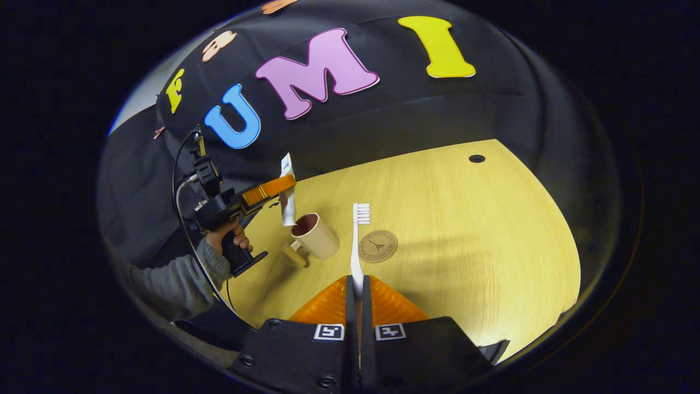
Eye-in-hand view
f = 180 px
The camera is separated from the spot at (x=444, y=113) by 460 mm.
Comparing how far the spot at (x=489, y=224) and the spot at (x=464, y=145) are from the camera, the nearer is the spot at (x=489, y=224).
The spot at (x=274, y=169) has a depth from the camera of 829 mm.
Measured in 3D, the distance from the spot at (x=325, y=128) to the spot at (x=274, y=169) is 388 mm.
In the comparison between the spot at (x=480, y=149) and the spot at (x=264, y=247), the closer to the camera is the spot at (x=480, y=149).
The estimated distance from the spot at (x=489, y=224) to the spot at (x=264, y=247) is 674 mm.
